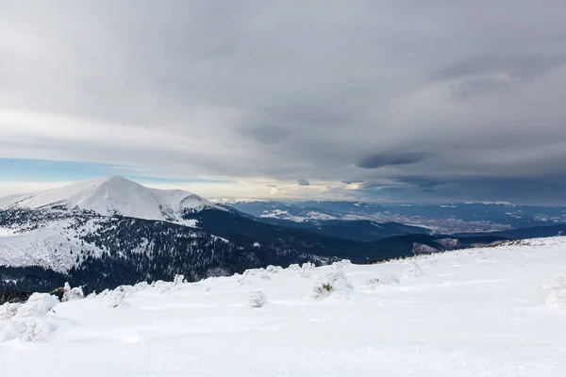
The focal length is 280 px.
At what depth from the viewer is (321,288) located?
22.6 m

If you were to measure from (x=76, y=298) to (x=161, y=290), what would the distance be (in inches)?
604

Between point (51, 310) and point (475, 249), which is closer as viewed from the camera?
point (51, 310)

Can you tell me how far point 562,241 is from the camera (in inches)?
1941

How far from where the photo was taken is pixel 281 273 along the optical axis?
38.3 meters

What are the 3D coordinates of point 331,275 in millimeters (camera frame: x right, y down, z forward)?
(4114, 7390, 24094)

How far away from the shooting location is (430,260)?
3641 centimetres

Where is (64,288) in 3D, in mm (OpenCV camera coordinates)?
(-31712, 14589, 41312)

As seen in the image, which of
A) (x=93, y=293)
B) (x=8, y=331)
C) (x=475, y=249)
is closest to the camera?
(x=8, y=331)

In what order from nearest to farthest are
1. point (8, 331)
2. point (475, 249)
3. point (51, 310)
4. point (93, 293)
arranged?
point (8, 331)
point (51, 310)
point (93, 293)
point (475, 249)

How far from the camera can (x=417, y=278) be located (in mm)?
26672

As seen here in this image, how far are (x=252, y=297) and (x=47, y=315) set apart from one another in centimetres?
1400

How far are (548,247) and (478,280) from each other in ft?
96.9

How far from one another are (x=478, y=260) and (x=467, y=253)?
1333cm

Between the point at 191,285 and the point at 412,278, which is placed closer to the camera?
the point at 412,278

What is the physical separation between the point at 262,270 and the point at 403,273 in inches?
817

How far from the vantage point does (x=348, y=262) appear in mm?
43094

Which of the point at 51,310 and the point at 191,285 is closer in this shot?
the point at 51,310

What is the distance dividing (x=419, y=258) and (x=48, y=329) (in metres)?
45.3

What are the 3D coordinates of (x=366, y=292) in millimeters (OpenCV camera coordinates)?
(6827, 8524, 23266)

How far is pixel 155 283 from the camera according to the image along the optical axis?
41438 mm

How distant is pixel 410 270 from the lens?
29.0 m

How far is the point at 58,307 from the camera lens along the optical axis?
25.8 meters
